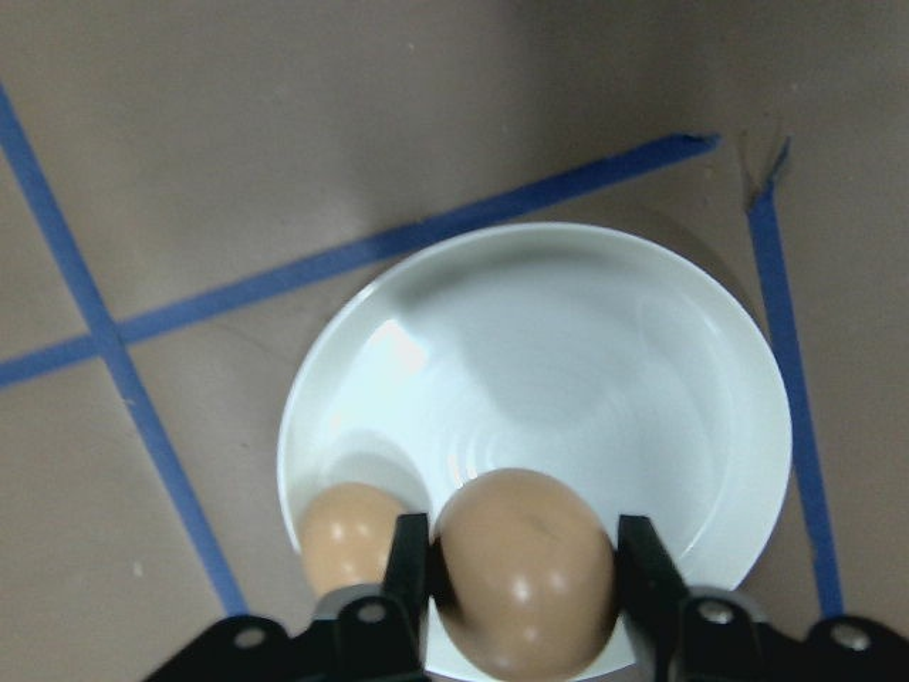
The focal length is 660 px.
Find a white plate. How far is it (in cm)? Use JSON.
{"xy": [611, 357], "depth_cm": 23.8}
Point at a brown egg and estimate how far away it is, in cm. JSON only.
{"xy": [524, 573], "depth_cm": 13.3}
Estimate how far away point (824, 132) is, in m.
0.22
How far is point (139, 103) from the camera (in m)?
0.22
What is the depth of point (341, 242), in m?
0.23
